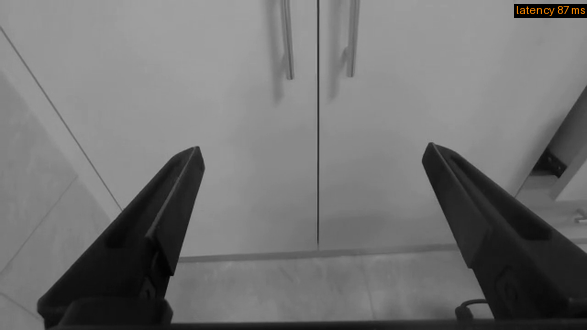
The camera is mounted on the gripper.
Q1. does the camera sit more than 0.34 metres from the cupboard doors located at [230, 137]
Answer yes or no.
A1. yes

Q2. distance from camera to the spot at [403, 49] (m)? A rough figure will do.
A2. 0.44 metres

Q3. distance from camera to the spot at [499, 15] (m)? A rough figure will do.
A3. 0.42 metres

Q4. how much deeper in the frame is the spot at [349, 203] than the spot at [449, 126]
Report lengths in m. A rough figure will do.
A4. 0.13 metres

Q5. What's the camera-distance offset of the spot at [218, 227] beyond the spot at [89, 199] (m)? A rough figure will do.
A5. 0.15 metres

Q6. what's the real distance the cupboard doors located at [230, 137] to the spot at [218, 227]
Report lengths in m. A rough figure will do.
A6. 0.27 metres

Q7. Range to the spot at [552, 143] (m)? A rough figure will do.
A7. 0.59 metres

